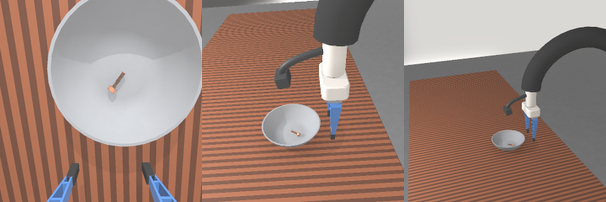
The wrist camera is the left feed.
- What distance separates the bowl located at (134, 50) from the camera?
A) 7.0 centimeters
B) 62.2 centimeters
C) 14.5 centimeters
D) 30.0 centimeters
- C
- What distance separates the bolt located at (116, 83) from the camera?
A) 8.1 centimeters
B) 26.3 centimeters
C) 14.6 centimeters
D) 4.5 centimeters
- C
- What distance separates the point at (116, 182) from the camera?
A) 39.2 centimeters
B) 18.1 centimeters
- B
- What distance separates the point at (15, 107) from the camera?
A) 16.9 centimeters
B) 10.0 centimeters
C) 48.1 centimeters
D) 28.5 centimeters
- A
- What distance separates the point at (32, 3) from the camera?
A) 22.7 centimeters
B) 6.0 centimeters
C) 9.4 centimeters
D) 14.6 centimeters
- D
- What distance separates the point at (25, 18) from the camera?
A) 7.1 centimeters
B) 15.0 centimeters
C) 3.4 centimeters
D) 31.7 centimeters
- B
